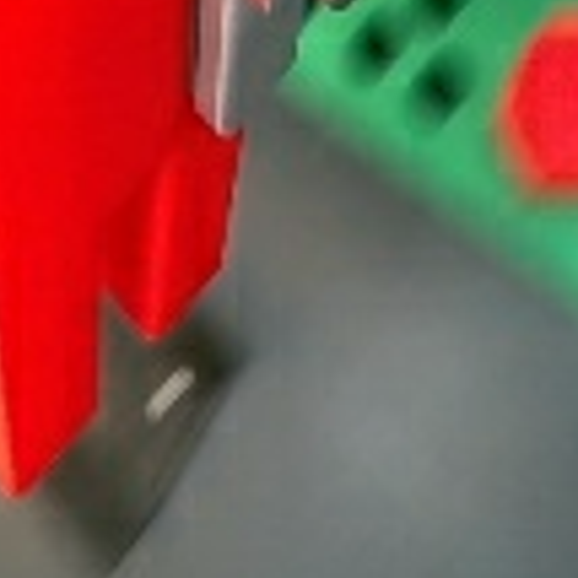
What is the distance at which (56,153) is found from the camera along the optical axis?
0.116m

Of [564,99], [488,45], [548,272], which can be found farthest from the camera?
[548,272]

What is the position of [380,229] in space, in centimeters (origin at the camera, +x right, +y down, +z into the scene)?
(4.5, -2.3, 43.9)

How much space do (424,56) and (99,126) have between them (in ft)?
0.934

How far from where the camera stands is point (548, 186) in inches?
13.42

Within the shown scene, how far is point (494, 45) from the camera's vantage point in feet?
1.245

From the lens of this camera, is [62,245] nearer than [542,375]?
Yes

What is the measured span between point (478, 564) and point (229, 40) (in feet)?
1.137

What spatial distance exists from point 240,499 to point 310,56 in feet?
0.584

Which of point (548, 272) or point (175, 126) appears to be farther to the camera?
point (548, 272)

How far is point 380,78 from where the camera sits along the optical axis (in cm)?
38.8

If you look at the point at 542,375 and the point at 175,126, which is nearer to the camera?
the point at 175,126

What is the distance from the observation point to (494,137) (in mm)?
380

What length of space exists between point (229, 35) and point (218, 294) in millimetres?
334

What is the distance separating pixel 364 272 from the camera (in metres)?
0.441

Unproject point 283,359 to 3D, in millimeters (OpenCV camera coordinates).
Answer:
(-4, 27, 449)

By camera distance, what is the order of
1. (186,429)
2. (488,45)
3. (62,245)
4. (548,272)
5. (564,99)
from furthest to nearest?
(186,429)
(548,272)
(488,45)
(564,99)
(62,245)

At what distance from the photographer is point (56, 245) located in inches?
5.06

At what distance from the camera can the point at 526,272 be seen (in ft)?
1.401

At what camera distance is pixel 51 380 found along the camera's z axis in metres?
0.150

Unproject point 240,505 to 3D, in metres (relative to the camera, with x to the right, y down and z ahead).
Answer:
(-0.027, 0.084, 0.455)

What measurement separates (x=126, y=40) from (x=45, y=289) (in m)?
0.035

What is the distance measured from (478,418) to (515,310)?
43 millimetres
